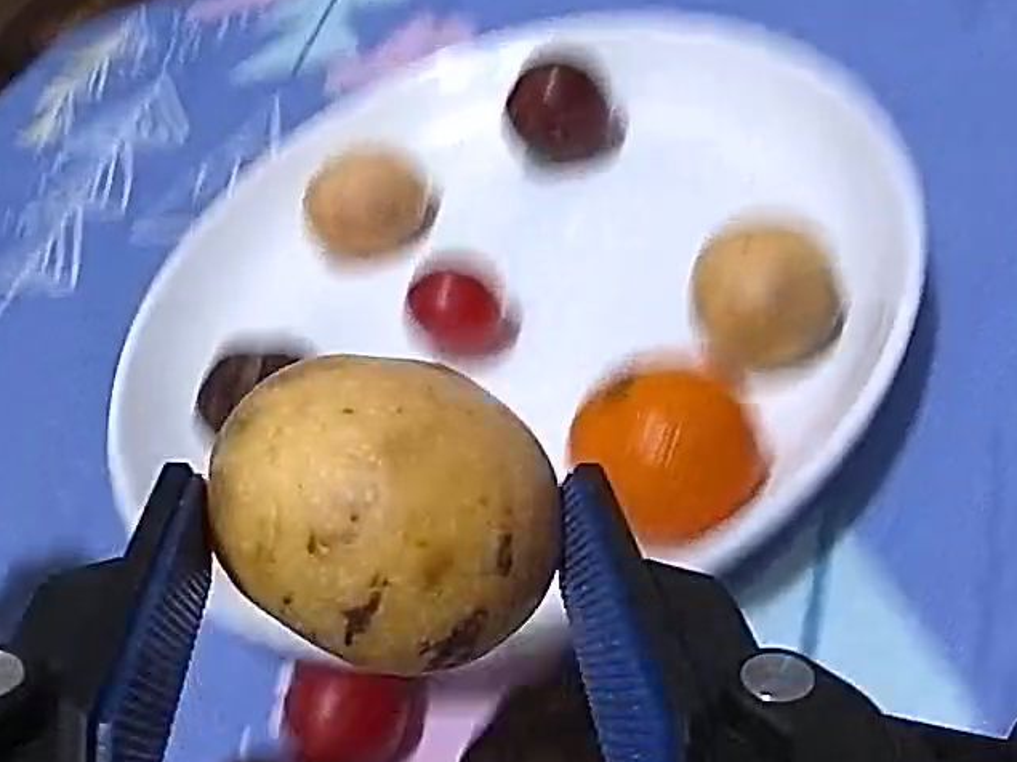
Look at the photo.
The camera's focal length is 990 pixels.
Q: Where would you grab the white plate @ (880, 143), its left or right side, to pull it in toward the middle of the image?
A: left
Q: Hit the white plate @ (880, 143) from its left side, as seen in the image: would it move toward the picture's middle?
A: no
